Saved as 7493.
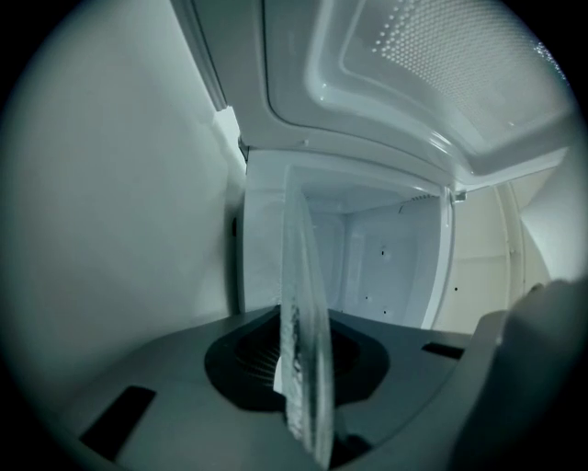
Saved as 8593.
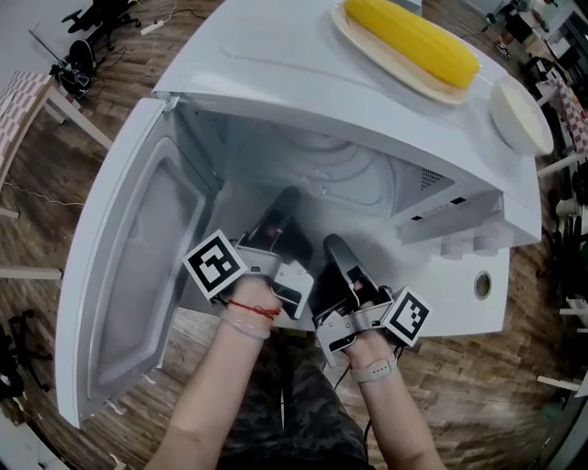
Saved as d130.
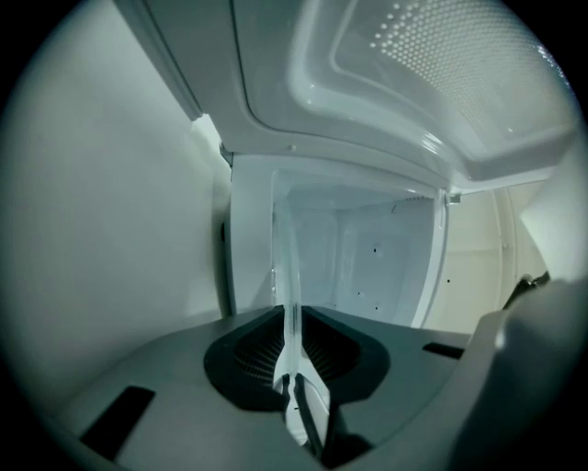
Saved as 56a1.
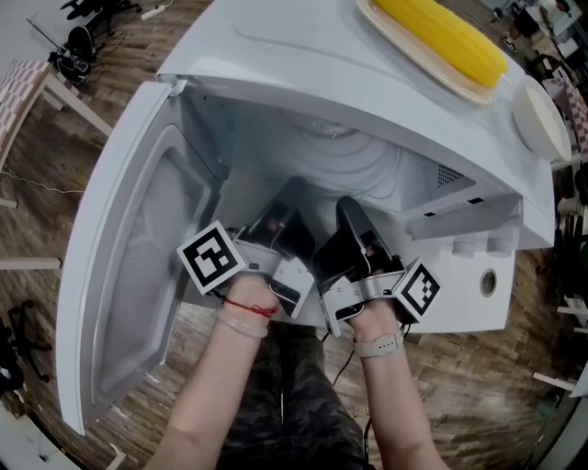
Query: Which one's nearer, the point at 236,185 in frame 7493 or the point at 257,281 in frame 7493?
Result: the point at 257,281 in frame 7493
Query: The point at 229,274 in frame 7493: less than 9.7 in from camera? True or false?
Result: true
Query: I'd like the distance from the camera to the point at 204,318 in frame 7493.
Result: 2.9 in
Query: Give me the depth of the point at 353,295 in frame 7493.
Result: 13.0 in
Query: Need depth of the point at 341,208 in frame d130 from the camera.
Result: 13.2 in
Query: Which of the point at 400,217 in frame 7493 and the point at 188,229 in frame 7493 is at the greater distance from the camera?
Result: the point at 400,217 in frame 7493
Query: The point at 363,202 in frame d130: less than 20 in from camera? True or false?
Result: true
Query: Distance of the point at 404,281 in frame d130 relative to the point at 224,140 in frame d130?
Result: 9.5 in
